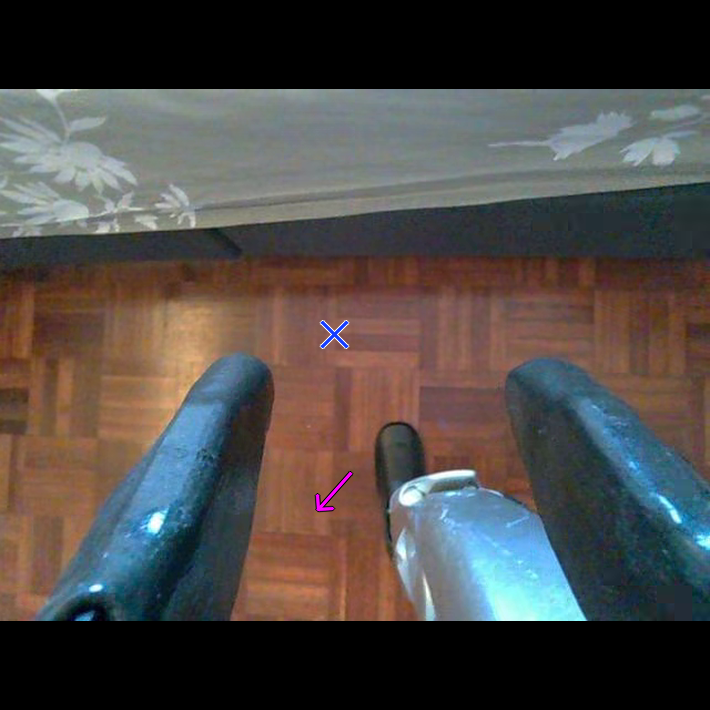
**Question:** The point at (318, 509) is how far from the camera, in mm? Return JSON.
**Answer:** {"value_mm": 671}

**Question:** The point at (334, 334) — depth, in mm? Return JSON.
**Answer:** {"value_mm": 682}

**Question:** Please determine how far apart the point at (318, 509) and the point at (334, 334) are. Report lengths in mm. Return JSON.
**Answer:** {"value_mm": 267}

